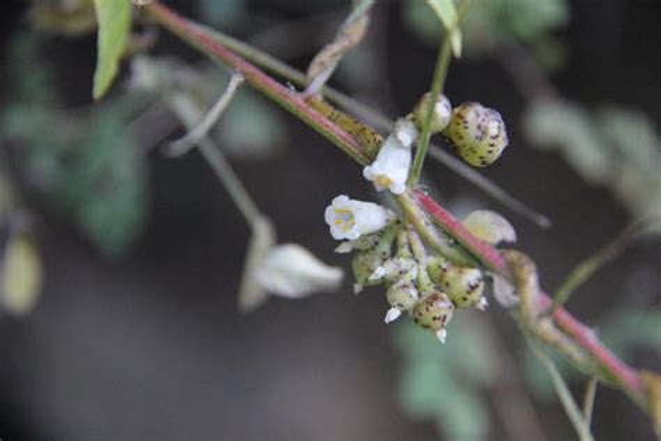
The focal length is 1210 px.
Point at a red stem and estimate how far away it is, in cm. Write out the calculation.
Position in the image: (559, 316)
Edges: (414, 190), (640, 388)
Size in the image = √((640 − 414)² + (388 − 190)²) = 300 px
Physical size ≈ 1.8 cm
Depth = focal length × physical size / size in the image = 1210 × 1.8 / 300 = 7.3 cm
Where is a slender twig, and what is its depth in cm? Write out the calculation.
Position in the image: (381, 123)
Edges: (205, 28), (548, 221)
Size in the image = √((548 − 205)² + (221 − 28)²) = 394 px
Physical size ≈ 2.9 cm
Depth = focal length × physical size / size in the image = 1210 × 2.9 / 394 = 8.9 cm
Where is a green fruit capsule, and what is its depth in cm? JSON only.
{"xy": [477, 134], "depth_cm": 7.5}
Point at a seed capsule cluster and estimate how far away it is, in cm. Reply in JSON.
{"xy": [416, 279], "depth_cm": 7.5}
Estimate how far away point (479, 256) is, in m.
0.074
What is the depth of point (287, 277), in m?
0.098
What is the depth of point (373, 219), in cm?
7.6
